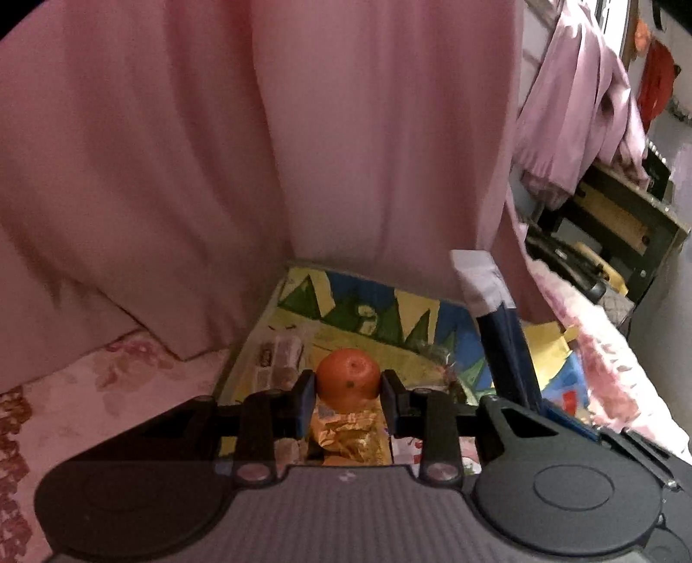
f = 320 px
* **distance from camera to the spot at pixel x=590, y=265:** 477 mm
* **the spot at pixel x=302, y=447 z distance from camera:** 196 mm
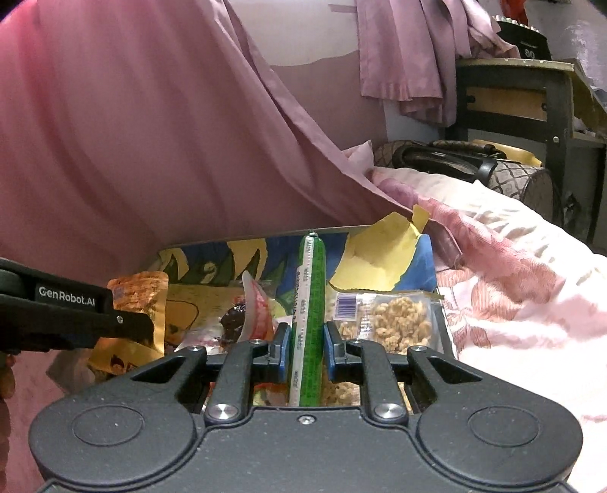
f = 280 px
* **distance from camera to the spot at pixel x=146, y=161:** 317 mm
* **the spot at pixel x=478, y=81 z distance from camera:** 491 mm
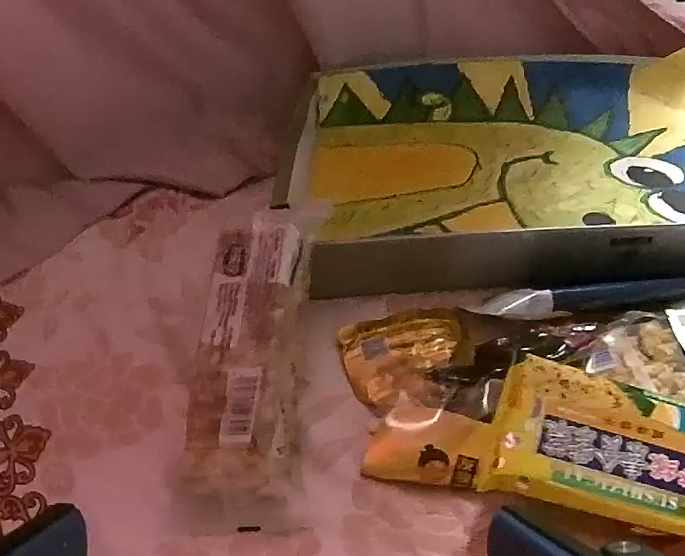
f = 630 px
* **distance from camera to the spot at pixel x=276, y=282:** 269 mm
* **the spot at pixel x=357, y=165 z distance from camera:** 443 mm
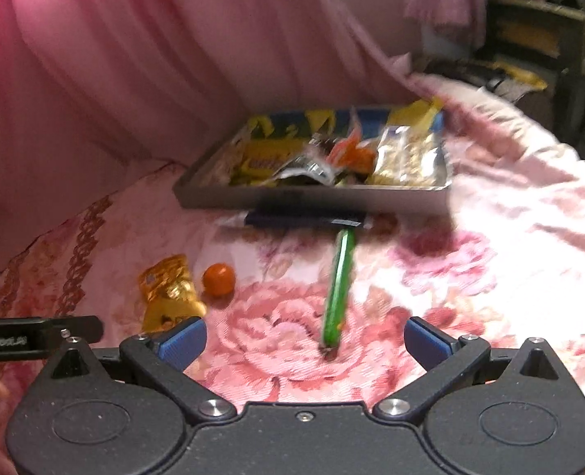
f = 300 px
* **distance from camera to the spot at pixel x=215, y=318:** 275 mm
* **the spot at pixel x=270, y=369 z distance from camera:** 232 mm
